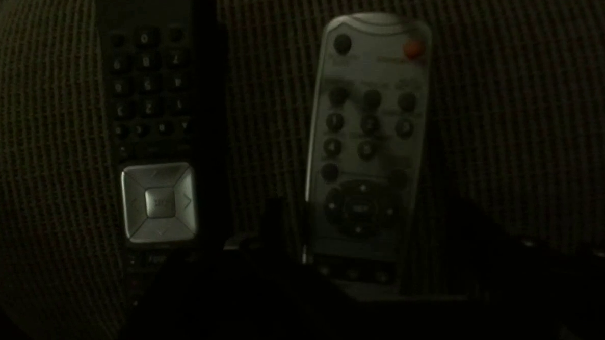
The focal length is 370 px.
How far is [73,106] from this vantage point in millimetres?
191

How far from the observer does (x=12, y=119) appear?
0.195m

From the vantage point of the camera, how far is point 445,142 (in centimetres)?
17.6

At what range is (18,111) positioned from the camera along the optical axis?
195 millimetres

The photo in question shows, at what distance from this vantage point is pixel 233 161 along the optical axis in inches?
7.15

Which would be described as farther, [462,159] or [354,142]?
[462,159]

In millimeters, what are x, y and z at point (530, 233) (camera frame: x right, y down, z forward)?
(108, 30, 178)

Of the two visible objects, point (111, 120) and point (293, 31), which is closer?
point (111, 120)

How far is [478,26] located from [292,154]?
10.8 centimetres

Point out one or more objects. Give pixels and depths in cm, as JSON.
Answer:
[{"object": "grey remote control", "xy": [368, 155], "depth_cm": 15.4}, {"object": "black remote", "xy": [157, 113], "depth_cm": 16.0}]

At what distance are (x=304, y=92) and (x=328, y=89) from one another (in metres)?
0.030

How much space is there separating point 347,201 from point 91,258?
13.9 cm

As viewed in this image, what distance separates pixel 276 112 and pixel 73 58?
11.2 centimetres

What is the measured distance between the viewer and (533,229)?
178 mm

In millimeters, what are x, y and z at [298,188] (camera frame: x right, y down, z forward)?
(-2, 9, 180)

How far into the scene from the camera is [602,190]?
0.174m

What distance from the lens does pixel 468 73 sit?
177mm
